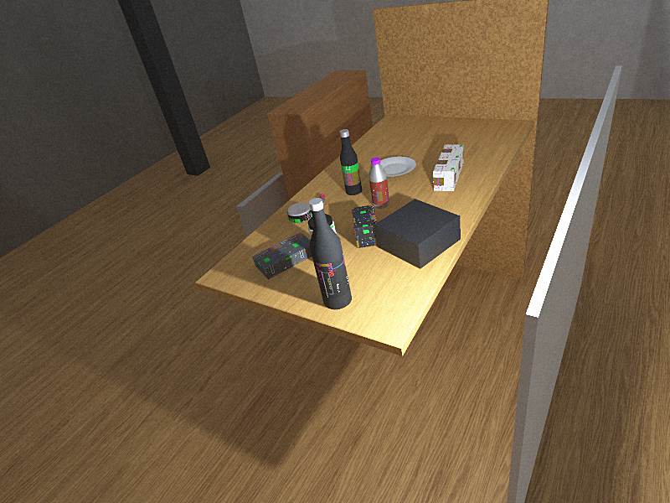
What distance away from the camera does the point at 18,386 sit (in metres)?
2.371

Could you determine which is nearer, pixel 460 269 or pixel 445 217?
pixel 445 217

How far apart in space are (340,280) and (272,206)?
163.2 cm

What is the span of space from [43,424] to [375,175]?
1.946 m

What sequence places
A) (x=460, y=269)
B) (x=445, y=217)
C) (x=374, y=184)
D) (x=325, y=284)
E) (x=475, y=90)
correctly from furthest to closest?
(x=460, y=269) > (x=475, y=90) > (x=374, y=184) > (x=445, y=217) > (x=325, y=284)

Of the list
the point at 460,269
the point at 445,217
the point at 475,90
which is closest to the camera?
the point at 445,217

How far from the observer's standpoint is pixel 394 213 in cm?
134.3

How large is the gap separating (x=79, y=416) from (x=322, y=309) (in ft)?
5.360

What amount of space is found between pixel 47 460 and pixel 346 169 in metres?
1.790

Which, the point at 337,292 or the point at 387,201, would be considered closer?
the point at 337,292

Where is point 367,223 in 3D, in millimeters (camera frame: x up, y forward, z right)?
(82, 1341, 95)

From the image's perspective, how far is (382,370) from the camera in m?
2.050

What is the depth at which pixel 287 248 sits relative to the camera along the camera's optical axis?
1367 millimetres

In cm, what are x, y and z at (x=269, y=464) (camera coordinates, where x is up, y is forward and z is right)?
(-83.2, 178.1, -25.7)

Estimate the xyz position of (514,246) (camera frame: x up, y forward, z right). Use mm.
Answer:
(23, 2287, 900)

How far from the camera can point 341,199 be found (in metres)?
1.628

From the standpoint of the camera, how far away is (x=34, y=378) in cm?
239.6

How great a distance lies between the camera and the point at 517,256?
2.308 meters

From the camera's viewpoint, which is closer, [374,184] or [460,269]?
[374,184]

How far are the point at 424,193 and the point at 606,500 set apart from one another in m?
1.164

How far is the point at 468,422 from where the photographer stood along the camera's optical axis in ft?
5.835

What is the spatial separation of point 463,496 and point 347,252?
3.117 ft

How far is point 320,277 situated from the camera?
44.31 inches
